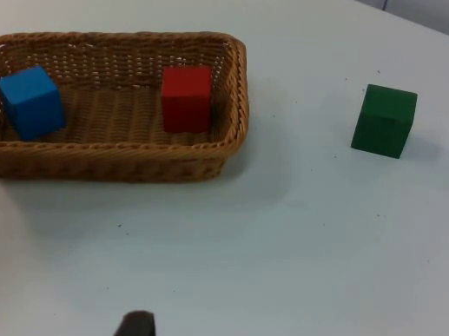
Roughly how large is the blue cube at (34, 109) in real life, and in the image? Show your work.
Physical size ≈ 7.0 cm
Edge pixels: (22, 70), (43, 135)
Apparent size = sqrt((43 - 22)^2 + (135 - 70)^2) = 68 px
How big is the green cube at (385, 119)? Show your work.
Physical size ≈ 6.6 cm
Edge pixels: (376, 153), (394, 89)
Apparent size = sqrt((394 - 376)^2 + (153 - 89)^2) = 66 px
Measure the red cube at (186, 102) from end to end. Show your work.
Physical size ≈ 6.6 cm
Edge pixels: (186, 67), (186, 131)
Apparent size = 131 - 67 = 64 px
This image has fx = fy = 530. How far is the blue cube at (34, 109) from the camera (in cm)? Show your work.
Depth = focal length * physical size / apparent size = 530 * 7.0 / 68 = 54.6 cm
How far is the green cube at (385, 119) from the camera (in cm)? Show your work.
Depth = focal length * physical size / apparent size = 530 * 6.6 / 66 = 53.0 cm
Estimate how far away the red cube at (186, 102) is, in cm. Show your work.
Depth = focal length * physical size / apparent size = 530 * 6.6 / 64 = 54.7 cm
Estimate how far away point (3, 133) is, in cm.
58.0
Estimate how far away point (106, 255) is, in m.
0.478
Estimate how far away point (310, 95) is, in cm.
62.5
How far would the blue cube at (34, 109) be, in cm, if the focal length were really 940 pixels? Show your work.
Depth = focal length * physical size / apparent size = 940 * 7.0 / 68 = 96.8 cm
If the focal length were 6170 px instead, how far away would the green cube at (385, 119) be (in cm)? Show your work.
Depth = focal length * physical size / apparent size = 6170 * 6.6 / 66 = 617.0 cm
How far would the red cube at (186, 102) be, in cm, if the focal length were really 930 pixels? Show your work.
Depth = focal length * physical size / apparent size = 930 * 6.6 / 64 = 95.9 cm
